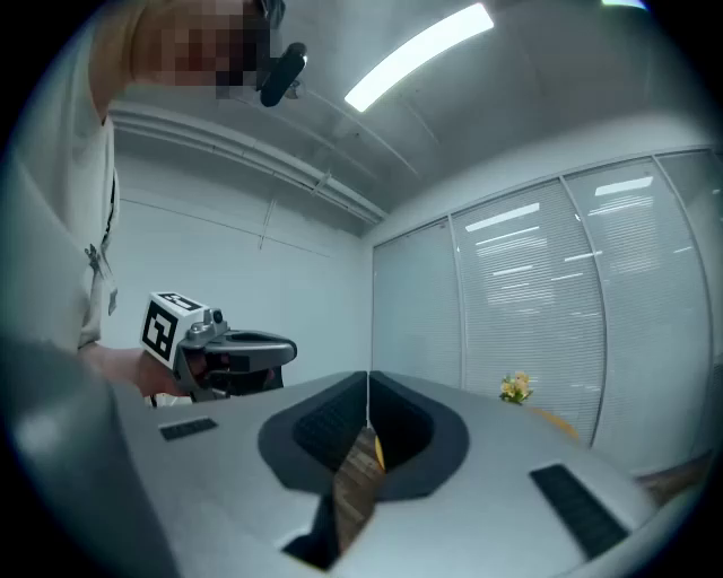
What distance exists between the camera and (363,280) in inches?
87.86

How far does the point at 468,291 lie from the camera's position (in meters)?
1.285

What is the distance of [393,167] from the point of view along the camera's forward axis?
7.103 feet

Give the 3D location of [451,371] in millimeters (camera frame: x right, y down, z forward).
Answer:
(725, 721, 1264)

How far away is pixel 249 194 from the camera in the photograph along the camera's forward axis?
1.530m

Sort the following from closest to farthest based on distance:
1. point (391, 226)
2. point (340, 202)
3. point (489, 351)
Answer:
point (489, 351) → point (340, 202) → point (391, 226)

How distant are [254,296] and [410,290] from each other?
1532mm

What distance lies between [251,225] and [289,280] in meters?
0.714

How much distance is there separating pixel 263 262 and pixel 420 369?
1849 mm

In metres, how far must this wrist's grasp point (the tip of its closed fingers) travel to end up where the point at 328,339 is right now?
1.830

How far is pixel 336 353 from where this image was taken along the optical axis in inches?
71.94

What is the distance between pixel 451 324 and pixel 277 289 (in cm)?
165.7

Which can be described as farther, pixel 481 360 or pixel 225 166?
pixel 225 166

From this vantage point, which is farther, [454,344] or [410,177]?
[410,177]

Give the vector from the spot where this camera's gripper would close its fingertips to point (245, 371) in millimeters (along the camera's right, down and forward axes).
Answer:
(-122, 39, 44)

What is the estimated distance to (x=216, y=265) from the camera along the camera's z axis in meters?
1.263

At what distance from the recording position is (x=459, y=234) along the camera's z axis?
140.6 centimetres

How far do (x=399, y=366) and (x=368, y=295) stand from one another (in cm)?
91.0

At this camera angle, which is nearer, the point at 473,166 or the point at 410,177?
the point at 473,166

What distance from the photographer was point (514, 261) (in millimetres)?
1030

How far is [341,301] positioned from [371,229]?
42.56 inches

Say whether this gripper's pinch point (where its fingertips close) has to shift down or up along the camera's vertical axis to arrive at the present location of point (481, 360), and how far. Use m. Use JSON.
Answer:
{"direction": "down", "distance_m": 0.520}

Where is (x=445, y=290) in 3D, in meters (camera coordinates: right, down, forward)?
(0.717, 0.036, 1.440)

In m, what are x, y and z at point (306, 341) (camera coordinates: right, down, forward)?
(-0.606, 0.568, 1.666)

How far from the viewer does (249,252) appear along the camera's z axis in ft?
4.831

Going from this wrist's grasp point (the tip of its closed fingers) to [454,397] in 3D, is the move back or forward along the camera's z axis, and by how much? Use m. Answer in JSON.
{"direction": "back", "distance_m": 0.043}

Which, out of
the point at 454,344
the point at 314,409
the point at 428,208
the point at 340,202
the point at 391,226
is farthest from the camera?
the point at 391,226
